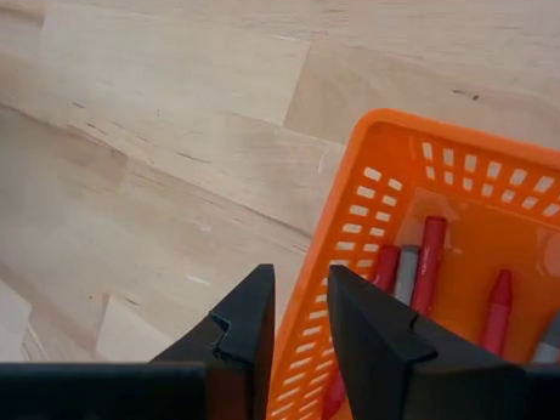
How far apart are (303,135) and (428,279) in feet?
0.300

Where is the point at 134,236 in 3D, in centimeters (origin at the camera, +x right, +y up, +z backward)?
(-9.5, -1.7, -25.2)

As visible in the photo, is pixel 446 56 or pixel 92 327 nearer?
pixel 446 56

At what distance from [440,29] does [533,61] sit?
4.0 cm

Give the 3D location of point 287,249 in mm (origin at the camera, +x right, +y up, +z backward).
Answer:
(4, -20, -202)

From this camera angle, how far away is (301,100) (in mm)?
203

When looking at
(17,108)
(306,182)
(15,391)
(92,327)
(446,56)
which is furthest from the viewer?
(17,108)

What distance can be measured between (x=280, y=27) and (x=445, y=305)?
6.33 inches

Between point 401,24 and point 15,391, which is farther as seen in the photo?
point 401,24

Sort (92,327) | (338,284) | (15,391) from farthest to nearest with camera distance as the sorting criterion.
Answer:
(92,327) > (338,284) > (15,391)

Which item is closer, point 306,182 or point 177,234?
point 306,182

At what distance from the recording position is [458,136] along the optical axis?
4.56 inches

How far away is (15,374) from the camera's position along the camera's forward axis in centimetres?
3.3

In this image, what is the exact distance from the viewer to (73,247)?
0.280 metres

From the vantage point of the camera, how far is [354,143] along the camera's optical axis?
12.9 cm

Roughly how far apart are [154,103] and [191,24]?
2.10 inches

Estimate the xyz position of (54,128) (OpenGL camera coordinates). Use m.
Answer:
(-0.175, 0.064, -0.298)

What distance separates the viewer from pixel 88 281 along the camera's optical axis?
27.1cm

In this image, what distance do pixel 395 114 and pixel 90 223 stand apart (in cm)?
22.9

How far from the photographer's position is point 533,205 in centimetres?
14.2

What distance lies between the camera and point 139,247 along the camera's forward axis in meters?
0.250

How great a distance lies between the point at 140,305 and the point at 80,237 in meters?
0.074

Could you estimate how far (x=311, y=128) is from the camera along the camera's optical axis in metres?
0.199
